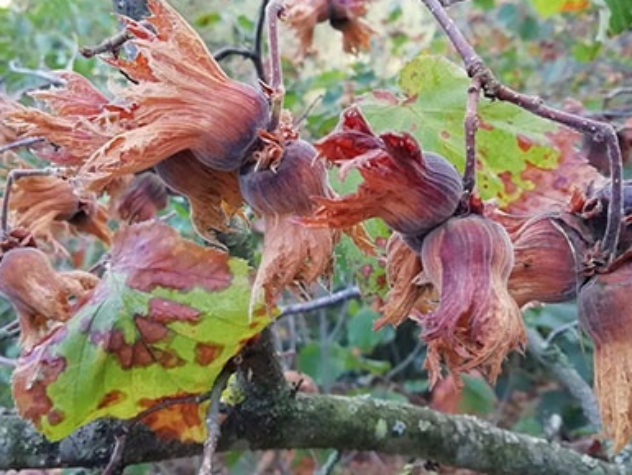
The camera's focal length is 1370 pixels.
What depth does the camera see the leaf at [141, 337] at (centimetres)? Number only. 38.6
